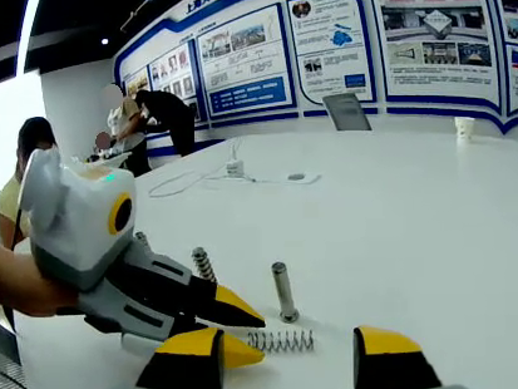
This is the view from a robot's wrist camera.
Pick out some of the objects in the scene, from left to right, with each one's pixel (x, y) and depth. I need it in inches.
metal spring: [200, 256]; 9.2 in
metal spring: [286, 340]; 7.3 in
metal bolt: [289, 313]; 8.3 in
gray mesh chair: [345, 111]; 54.6 in
white paper cup: [464, 126]; 26.0 in

